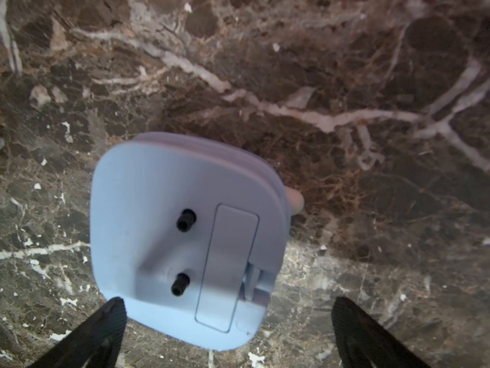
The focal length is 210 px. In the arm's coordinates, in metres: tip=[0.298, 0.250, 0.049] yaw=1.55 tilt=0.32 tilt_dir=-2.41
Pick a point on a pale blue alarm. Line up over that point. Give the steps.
Pale blue alarm: at (164, 229)
Where the gripper would land: (228, 306)
Offset right in the picture ~ -0.027 m
Offset up in the picture ~ 0.035 m
Picture right, in the arm's axes = (cos(yaw), sin(yaw)) = (cos(1.55), sin(1.55)) = (0.021, 1.000)
Picture up, in the arm's axes = (-sin(yaw), cos(yaw)) = (-1.000, 0.021)
Move = offset right * picture right + offset up * picture up = -0.027 * (0.021, 1.000) + 0.035 * (-1.000, 0.021) = (-0.036, -0.026) m
Goal = tip + move = (0.298, 0.250) + (-0.036, -0.026) = (0.262, 0.224) m
Distance to move = sqrt((-0.036)**2 + (-0.026)**2) = 0.044 m
Lined up before the move (within 0.02 m)? 0.044 >= 0.02, so no
